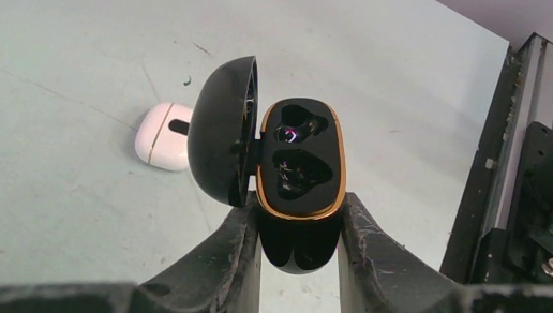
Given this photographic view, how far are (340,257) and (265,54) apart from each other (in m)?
0.344

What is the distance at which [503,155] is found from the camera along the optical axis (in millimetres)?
446

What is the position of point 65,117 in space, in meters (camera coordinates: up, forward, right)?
(0.028, 0.343, -0.151)

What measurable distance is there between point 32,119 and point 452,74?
0.413 meters

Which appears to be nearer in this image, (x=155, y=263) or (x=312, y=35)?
(x=155, y=263)

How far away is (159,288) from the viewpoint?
0.250ft

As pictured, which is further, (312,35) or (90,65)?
(312,35)

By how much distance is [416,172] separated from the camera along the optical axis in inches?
15.61

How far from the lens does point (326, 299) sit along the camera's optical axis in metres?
0.304

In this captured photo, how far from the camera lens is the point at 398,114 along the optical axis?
43.8 cm

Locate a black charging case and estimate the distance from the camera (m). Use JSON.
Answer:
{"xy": [300, 173], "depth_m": 0.120}

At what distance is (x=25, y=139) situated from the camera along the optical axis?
32.4 cm

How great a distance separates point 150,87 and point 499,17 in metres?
0.499

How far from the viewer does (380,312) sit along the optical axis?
0.063 meters

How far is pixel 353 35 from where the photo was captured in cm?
50.2

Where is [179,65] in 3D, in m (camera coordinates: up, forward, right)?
(0.079, 0.404, -0.083)

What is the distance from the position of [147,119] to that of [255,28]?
18.1cm

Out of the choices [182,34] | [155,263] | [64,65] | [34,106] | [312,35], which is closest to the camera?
[155,263]
